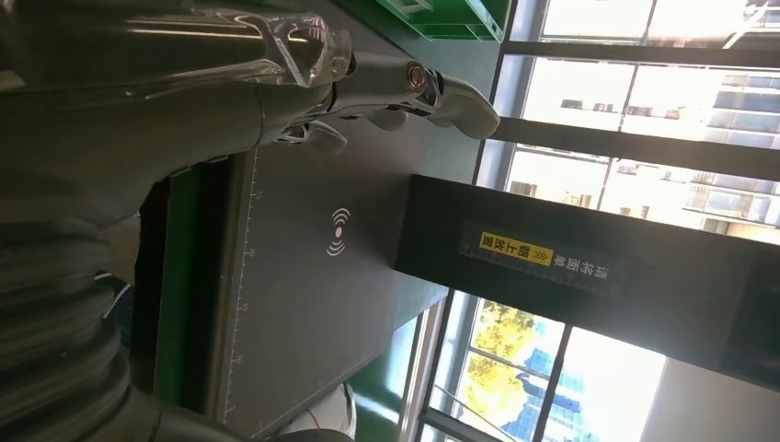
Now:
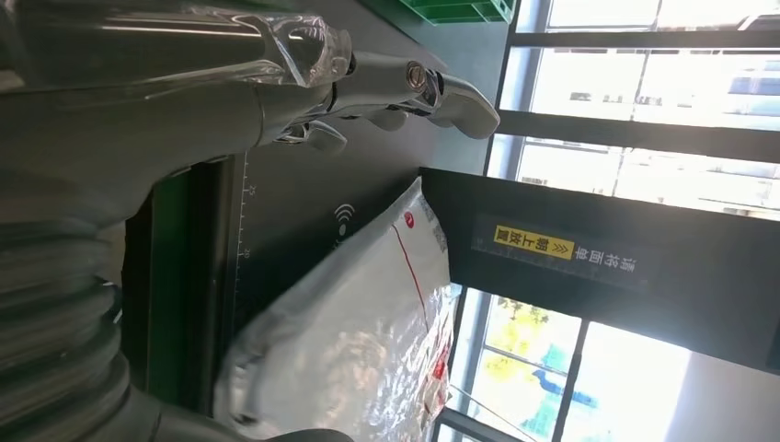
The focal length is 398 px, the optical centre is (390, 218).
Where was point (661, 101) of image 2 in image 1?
[649, 112]
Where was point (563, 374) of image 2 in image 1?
[545, 377]
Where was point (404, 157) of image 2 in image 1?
[398, 164]
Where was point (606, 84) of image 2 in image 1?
[597, 92]
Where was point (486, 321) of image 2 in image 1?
[471, 324]
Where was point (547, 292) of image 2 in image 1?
[528, 296]
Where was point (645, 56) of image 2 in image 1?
[634, 68]
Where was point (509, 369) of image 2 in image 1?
[493, 372]
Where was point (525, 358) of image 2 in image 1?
[509, 361]
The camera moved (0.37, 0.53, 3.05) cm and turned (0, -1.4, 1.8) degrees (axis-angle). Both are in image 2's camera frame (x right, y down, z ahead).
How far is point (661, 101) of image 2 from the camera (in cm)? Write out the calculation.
Match in image 1: (649, 112)
Lens distortion: small
With the camera's turn undone = (649, 112) rotated by (0, 1.4, -1.8) degrees = (660, 102)
Parallax in x = 660 - 661 = -1 px, too small to triangulate
Depth ≈ 309.5 cm
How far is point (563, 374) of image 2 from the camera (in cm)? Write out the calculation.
Match in image 1: (545, 377)
Lens distortion: small
With the camera's turn undone = (545, 377) rotated by (0, 1.4, -1.8) degrees = (561, 373)
Parallax in x = 561 - 563 = -2 px, too small to triangulate
Depth ≈ 326.2 cm
